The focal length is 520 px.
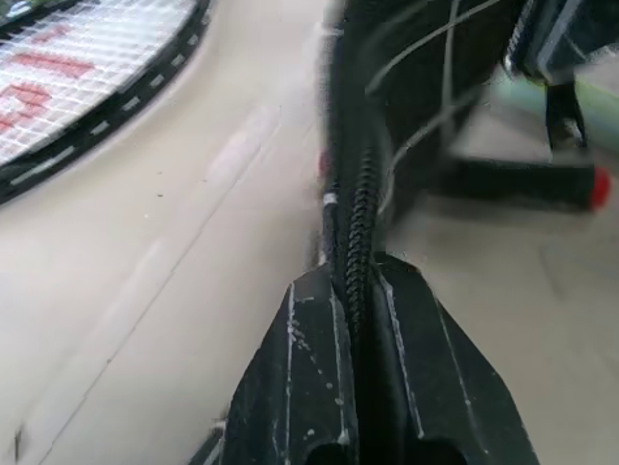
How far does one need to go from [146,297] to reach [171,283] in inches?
0.50

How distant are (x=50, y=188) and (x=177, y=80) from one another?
11.5 cm

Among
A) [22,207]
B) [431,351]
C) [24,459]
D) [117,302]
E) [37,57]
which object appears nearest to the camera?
[431,351]

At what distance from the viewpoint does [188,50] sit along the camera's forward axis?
36.6cm

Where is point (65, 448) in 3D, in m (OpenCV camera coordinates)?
(-0.090, 0.080, 0.183)

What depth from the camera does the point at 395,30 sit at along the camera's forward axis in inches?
4.22

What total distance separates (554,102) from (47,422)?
0.224 m

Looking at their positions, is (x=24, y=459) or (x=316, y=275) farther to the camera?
(x=24, y=459)

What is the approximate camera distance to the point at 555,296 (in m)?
0.165

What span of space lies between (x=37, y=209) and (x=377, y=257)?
11.24 inches

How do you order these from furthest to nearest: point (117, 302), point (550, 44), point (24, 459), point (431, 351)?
point (117, 302), point (24, 459), point (550, 44), point (431, 351)

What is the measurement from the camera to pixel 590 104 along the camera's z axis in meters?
0.216

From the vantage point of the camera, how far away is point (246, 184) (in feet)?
0.867

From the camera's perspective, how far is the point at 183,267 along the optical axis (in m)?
0.234

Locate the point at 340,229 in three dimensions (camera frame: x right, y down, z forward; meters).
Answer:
(0.005, 0.000, 0.081)

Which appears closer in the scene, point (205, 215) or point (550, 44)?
point (550, 44)

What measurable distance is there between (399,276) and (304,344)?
0.062ft

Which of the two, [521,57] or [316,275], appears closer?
[316,275]

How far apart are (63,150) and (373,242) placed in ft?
0.974

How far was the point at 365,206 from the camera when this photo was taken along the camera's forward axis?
83mm

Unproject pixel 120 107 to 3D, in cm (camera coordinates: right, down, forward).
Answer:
(-12.4, -8.2, 33.7)

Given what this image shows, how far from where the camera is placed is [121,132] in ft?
1.105

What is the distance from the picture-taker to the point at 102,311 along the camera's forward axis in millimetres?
229
